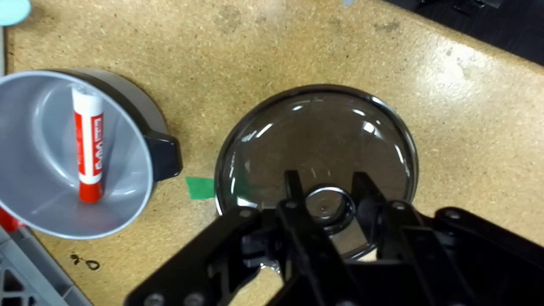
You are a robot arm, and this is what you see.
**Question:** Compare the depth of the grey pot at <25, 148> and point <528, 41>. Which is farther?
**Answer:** Point <528, 41> is the more distant one.

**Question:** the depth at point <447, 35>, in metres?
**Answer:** 0.241 metres from the camera.

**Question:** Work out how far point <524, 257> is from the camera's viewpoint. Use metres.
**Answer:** Depth: 0.096 metres.

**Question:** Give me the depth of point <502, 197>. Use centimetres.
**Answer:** I'd estimate 29.1 centimetres.

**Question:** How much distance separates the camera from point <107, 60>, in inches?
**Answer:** Somewhere near 9.7 inches.

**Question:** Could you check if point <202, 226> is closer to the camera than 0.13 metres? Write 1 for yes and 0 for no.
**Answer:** 0

